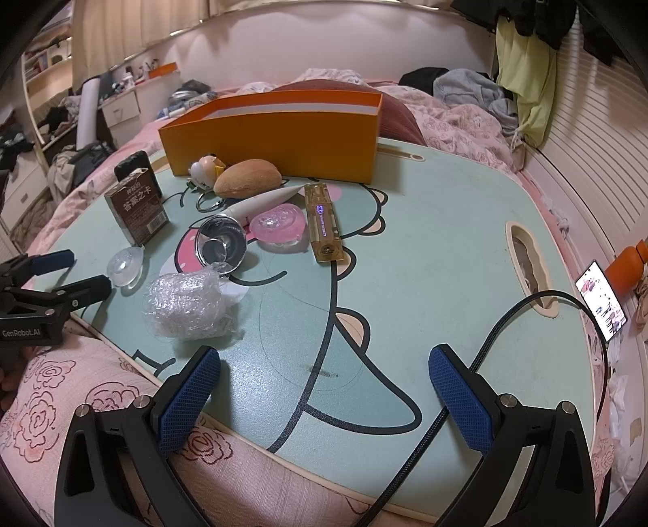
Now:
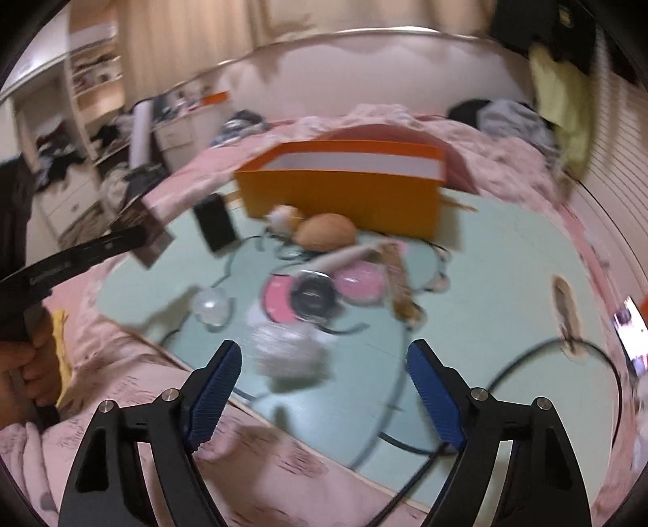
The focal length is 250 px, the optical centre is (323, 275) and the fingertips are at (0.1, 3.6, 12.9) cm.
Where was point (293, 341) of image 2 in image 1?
[190, 292]
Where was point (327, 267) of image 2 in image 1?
[242, 212]
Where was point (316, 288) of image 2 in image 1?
[226, 232]
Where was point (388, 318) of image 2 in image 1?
[312, 264]
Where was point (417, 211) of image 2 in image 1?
[353, 152]
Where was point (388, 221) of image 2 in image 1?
[320, 165]
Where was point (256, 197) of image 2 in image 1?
[181, 153]
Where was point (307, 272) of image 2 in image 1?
[216, 216]
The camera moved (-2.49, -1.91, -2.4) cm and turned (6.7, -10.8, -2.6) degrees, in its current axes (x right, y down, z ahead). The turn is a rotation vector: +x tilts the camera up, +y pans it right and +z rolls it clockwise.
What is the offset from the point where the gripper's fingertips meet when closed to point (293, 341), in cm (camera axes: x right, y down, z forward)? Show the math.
Match in image 1: (190, 292)
Lens distortion: too large to triangulate
Depth by eye ≈ 13.9 cm
Right of the camera = (x - centre x) * depth / focal length = (293 - 323) * 13.9 / 250 = -1.7 cm
Down from the camera = (y - centre y) * depth / focal length = (341 - 275) * 13.9 / 250 = 3.7 cm
From the fingertips = (right, down, depth) - fingertips = (-1.7, 3.7, 13.9) - (0.1, 3.6, 12.9) = (-1.8, 0.1, 1.0) cm
Between the fingers? maybe
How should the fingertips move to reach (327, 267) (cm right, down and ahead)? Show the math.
Match in image 1: (242, 212)
Lens distortion: too large to triangulate
Depth by eye ≈ 20.0 cm
Right of the camera = (x - centre x) * depth / focal length = (327 - 323) * 20.0 / 250 = 0.3 cm
Down from the camera = (y - centre y) * depth / focal length = (267 - 275) * 20.0 / 250 = -0.6 cm
From the fingertips = (right, down, depth) - fingertips = (0.3, -0.6, 20.0) - (0.1, 3.6, 12.9) = (0.2, -4.2, 7.1) cm
Between the fingers? no
